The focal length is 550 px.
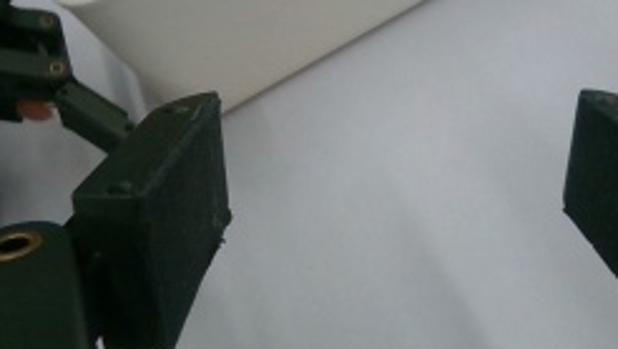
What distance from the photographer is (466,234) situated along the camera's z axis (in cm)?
21.5

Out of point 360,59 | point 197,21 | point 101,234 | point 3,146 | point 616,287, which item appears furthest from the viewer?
point 3,146

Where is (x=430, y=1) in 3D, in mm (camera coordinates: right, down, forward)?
(65, -93, 283)

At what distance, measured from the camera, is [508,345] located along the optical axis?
0.190 metres

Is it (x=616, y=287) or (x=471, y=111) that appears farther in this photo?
(x=471, y=111)

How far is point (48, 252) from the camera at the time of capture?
0.072 metres

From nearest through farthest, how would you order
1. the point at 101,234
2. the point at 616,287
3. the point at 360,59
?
the point at 101,234 → the point at 616,287 → the point at 360,59

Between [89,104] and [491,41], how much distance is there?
0.181m

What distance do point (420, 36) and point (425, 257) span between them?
0.391ft

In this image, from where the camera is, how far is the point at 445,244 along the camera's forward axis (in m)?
0.216

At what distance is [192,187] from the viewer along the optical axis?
0.088 m

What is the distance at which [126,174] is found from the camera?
0.076 m

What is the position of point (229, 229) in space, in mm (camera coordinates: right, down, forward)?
(-35, 25, 254)

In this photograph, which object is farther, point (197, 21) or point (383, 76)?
point (383, 76)

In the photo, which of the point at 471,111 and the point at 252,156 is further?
the point at 252,156

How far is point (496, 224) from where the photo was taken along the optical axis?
0.212 meters

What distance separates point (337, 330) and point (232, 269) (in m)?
0.056

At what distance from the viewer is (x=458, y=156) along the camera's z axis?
23.3 centimetres

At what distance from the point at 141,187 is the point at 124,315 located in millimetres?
18

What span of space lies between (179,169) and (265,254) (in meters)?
0.162

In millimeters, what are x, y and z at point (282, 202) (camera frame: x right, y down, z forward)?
(-11, 12, 251)

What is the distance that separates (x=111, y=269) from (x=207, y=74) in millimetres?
193

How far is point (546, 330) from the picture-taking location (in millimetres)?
188
